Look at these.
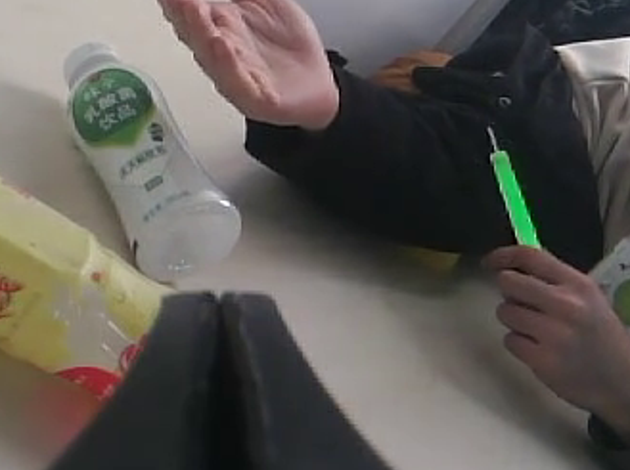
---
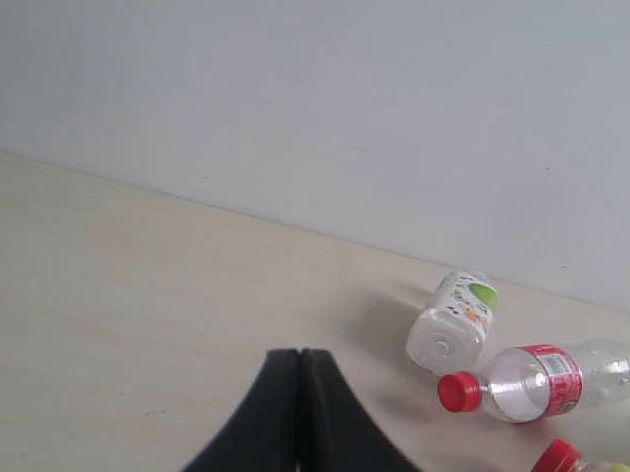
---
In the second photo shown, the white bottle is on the right.
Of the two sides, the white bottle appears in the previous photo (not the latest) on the left.
